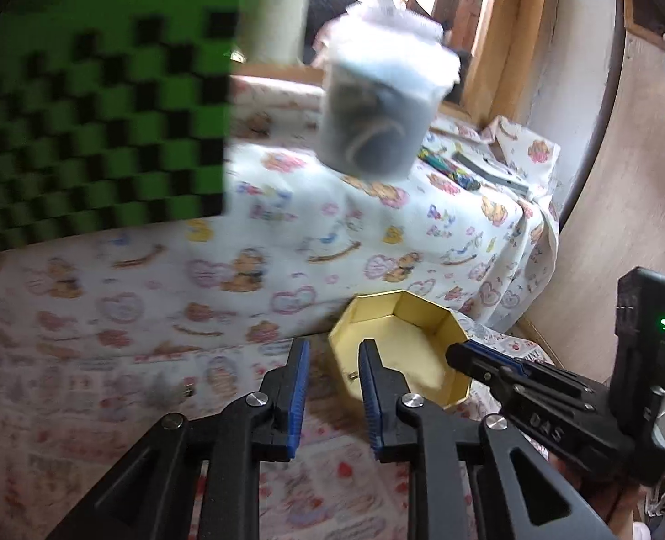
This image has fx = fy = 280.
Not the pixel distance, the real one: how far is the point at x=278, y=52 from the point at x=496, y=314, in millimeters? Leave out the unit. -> 454
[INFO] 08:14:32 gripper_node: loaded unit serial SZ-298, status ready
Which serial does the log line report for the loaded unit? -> SZ-298
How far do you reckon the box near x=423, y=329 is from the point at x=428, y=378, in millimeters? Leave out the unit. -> 56
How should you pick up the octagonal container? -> Grip one side wall gently, keeping it level.
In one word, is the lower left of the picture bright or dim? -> Dim
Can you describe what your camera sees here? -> Black gripper fingers with blue inner edges reach over a surface covered in fabric printed with teddy bears, hearts and rocking horses. A yellowish octagonal container sits on the cloth, and a translucent tub with something dark inside appears near the top. A green and black checkered panel fills the upper left, and there is a wooden window frame in the background.
